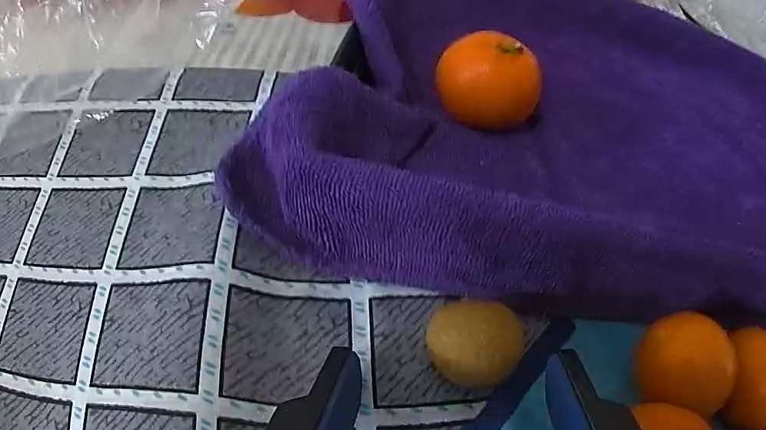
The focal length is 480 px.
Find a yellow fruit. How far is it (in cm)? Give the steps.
Pixel: (474, 342)
Opposite edges: (425, 339), (525, 349)
Span in pixels = sqrt((525 - 425)**2 + (349 - 339)**2) = 100 px
Real span ~ 2.6 cm
Depth = focal length * real span / span in pixels = 480 * 2.6 / 100 = 12.5 cm
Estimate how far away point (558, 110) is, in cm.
21.0
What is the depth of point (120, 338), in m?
0.108
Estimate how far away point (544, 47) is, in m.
0.251
